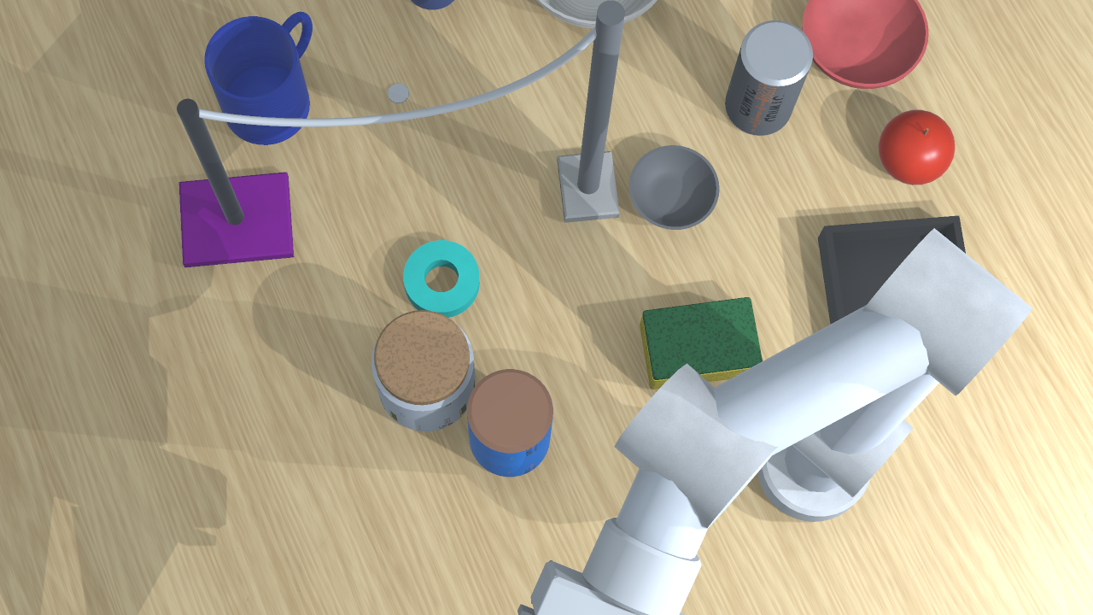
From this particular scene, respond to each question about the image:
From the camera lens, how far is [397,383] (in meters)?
1.434

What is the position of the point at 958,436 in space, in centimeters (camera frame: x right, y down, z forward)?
(38.1, 11.9, 153.9)

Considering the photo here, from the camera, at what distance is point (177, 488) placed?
1.507m

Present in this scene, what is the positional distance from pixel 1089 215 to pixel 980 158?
116 mm

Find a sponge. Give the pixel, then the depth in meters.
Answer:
(700, 340), 1.518 meters

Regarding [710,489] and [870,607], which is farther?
[870,607]

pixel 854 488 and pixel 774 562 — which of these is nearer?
pixel 854 488

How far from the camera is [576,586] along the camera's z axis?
43.84 inches

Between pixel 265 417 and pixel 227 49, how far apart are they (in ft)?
1.141

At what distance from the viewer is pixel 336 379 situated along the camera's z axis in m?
1.540

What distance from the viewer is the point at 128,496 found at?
1.503 m

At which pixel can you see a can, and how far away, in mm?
(510, 422), 1420 mm

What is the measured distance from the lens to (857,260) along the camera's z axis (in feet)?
5.198

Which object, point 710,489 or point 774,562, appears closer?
point 710,489

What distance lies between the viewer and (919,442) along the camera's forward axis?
1.536m

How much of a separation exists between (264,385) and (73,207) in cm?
25.7

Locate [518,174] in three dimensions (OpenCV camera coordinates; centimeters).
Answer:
(-2.7, -12.8, 160.5)

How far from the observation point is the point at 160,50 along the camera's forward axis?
1635mm
